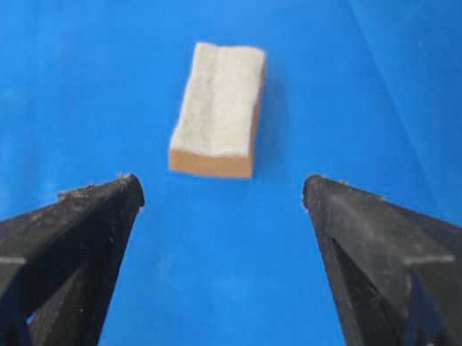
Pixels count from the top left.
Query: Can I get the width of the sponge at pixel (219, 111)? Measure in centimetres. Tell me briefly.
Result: The sponge at pixel (219, 111) has a width of 5.5 centimetres.
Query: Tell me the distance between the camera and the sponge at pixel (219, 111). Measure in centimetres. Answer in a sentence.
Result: The distance from the camera to the sponge at pixel (219, 111) comes out to 41.3 centimetres.
